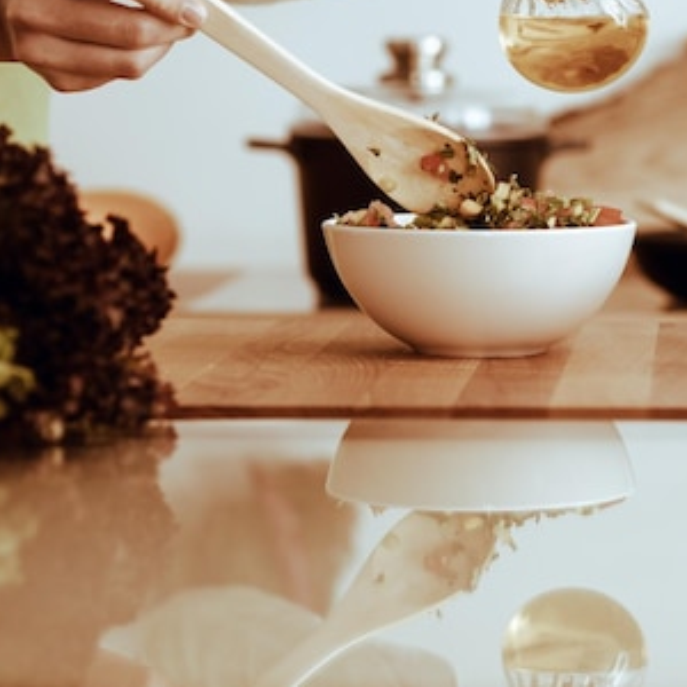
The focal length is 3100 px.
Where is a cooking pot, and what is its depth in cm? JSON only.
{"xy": [420, 97], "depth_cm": 224.5}
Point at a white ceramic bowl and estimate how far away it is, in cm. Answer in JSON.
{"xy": [479, 282], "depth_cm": 154.8}
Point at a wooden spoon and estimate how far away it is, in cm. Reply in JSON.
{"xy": [337, 104], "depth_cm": 158.8}
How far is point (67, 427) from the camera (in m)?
1.362
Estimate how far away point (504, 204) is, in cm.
157.6
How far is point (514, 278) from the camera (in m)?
1.550
